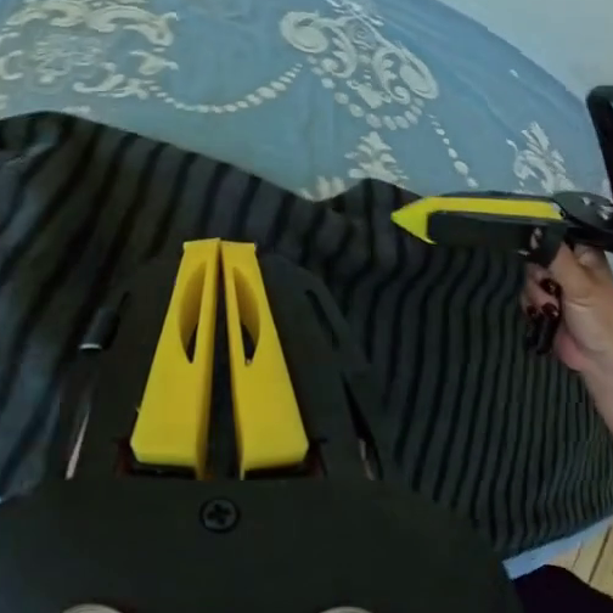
> Check whether the blue patterned bedspread near <264, 40> lies at a greater depth than the point at <371, 287>. Yes or no?
yes
> distance from camera to the point at <257, 162>, in cm? A rough figure will do.
The depth is 34 cm.
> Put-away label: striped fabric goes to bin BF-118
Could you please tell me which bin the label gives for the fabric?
Bin BF-118
> How much more depth does the point at <482, 161> have than the point at <226, 63>, in cm? A rough figure will do.
My estimate is 13 cm.
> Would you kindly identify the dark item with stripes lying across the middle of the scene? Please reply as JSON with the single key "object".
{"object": "striped fabric"}
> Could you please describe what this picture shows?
A gripper with yellow jaws is seen over dark striped fabric lying on a blue surface with pale ornate designs, while a hand at the right holds another black and yellow gripper.
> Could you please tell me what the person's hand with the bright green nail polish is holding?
The nail polish is actually dark rather than bright green, and the hand is holding a black and yellow gripper device.
> Which sits closer to the camera, the point at <211, 12> or the point at <367, 67>, in this frame?
The closer one is the point at <211, 12>.
